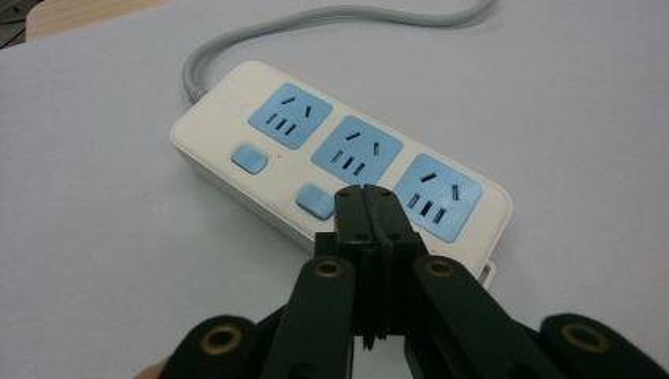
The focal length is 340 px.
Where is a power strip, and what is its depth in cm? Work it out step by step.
Position in the image: (261, 101)
Edge pixels: (308, 249), (374, 121)
Apparent size = sqrt((374 - 308)^2 + (249 - 121)^2) = 144 px
True size: about 7.2 cm
Depth = focal length * true size / apparent size = 340 * 7.2 / 144 = 17.0 cm
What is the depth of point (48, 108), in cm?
23.0
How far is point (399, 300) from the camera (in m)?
0.080
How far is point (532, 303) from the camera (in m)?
0.160
